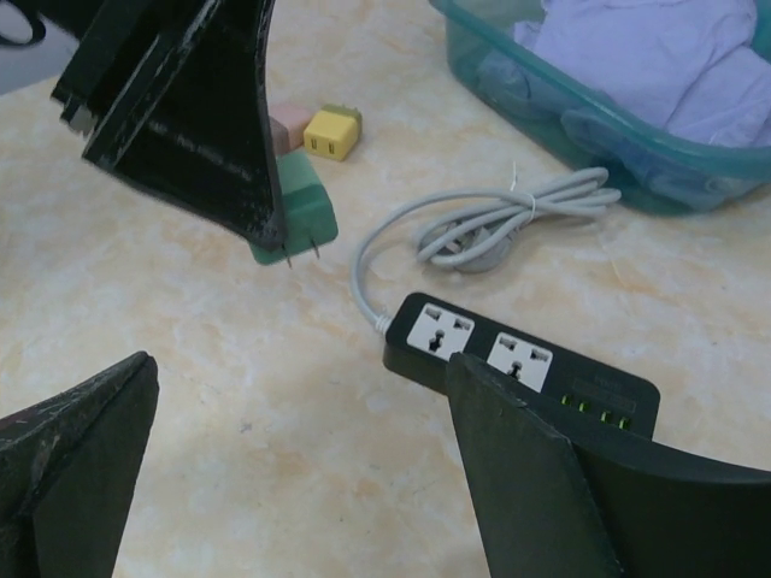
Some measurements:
In a horizontally flipped copy of this photo, which side of the green plug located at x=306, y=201 would the black power strip be on: right or left?
Answer:
Left.
To increase the gap between the green plug and the black power strip by moving only the green plug, do I sweep it left or right in the image?
Answer:
Left.
